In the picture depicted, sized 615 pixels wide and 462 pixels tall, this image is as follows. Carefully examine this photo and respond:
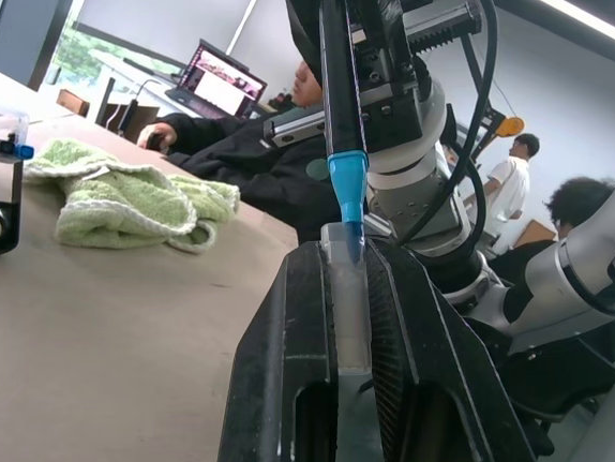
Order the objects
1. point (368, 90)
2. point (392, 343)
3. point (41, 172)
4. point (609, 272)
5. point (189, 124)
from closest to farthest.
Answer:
point (392, 343) → point (368, 90) → point (609, 272) → point (41, 172) → point (189, 124)

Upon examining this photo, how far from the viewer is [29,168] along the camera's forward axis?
366 millimetres

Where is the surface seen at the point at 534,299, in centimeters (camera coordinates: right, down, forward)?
(17.2, 5.2, 32.1)

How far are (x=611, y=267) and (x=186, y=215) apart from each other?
0.36 meters

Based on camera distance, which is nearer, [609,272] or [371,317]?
[371,317]

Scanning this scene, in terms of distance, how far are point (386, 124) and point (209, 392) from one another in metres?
0.20

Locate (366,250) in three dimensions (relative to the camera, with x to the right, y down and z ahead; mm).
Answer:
(13, 4, 91)

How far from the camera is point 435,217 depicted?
1.026 feet

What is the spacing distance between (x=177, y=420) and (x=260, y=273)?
253 mm

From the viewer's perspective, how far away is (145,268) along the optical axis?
0.37m

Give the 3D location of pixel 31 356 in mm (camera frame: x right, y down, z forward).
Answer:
(-153, 69, 228)

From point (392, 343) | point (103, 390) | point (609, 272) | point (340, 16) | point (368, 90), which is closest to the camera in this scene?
point (392, 343)

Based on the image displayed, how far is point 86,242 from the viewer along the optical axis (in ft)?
1.13

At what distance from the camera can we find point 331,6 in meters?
0.13

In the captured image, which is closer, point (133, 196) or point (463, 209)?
point (463, 209)

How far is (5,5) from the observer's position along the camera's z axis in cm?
118.1

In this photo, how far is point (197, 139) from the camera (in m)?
1.04

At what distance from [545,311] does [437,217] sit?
0.11m

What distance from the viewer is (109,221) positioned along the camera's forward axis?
1.129ft

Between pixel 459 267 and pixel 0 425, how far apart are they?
1.011 feet

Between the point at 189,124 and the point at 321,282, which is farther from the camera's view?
the point at 189,124

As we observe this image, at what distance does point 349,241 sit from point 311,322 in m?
0.03

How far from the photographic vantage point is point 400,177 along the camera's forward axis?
0.27 m
